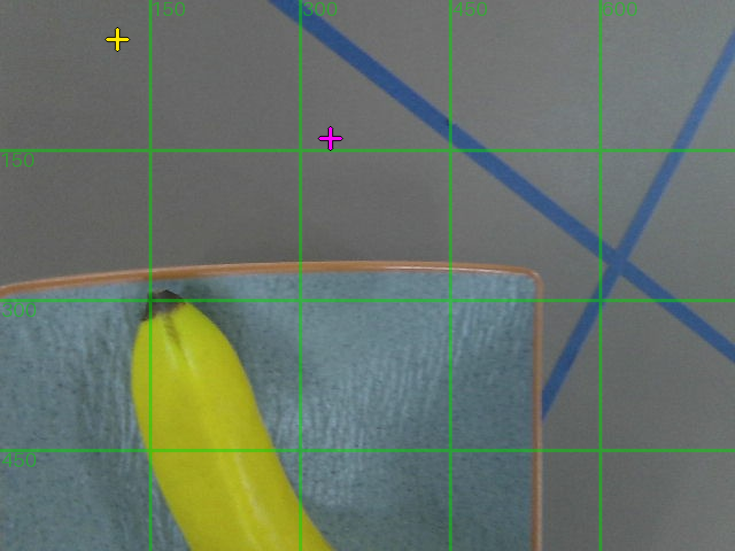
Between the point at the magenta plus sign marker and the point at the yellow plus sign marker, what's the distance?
approx 10.5 cm
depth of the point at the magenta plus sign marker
It's about 26.9 cm away.
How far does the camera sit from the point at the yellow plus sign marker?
Roughly 24.0 cm from the viewpoint.
